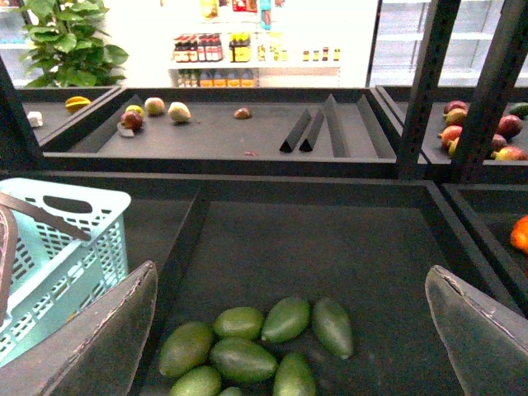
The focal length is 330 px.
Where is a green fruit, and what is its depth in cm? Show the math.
Pixel: (286, 321)
Edges: (284, 341), (287, 298)
Span in the image = sqrt((287 - 284)**2 + (341 - 298)**2) = 43 px
Physical span ~ 6.8 cm
Depth = focal length * physical span / span in the image = 330 * 6.8 / 43 = 52.2 cm
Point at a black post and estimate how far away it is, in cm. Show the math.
Pixel: (508, 49)
Edges: (477, 87), (508, 97)
Span in the image = sqrt((508 - 477)**2 + (97 - 87)**2) = 33 px
Physical span ~ 6.6 cm
Depth = focal length * physical span / span in the image = 330 * 6.6 / 33 = 66.0 cm
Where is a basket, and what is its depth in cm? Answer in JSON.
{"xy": [61, 271], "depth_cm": 41.6}
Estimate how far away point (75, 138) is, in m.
1.199
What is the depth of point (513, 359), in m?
0.070
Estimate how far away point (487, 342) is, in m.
0.076
